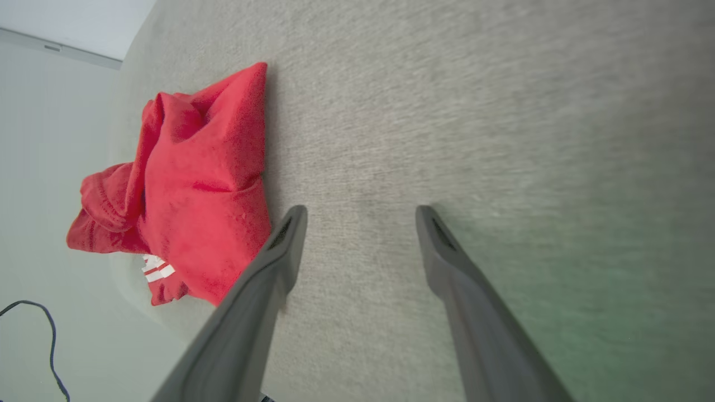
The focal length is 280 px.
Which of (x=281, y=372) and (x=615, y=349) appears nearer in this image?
(x=615, y=349)

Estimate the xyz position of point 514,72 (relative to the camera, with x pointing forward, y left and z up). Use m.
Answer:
(0.089, -0.052, 0.041)

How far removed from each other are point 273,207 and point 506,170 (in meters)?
0.129

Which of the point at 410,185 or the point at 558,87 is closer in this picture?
the point at 558,87

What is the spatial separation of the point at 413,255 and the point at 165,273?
0.250m

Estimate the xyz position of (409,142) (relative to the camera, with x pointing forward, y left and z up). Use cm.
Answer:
(11.1, -2.1, 2.2)

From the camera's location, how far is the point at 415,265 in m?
0.112

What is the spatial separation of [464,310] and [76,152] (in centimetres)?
105.7

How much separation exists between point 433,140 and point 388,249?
50 millimetres

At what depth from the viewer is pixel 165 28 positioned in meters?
0.319

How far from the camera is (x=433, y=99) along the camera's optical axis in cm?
10.5

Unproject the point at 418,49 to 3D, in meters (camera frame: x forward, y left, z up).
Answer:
(0.108, -0.025, 0.059)

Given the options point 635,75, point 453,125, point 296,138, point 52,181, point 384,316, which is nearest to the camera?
point 635,75

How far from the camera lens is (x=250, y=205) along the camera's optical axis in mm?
154

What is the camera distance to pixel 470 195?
0.098 meters

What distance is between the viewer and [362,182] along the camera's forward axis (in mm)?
126

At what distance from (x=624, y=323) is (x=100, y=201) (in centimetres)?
32.0

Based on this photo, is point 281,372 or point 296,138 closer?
point 296,138

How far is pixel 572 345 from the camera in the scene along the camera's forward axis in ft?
0.272

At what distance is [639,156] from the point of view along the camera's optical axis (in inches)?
2.81

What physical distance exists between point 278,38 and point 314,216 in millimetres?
110

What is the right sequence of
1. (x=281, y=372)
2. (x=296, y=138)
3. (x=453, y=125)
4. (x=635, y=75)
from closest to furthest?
(x=635, y=75), (x=453, y=125), (x=296, y=138), (x=281, y=372)

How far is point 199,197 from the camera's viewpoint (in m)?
0.162
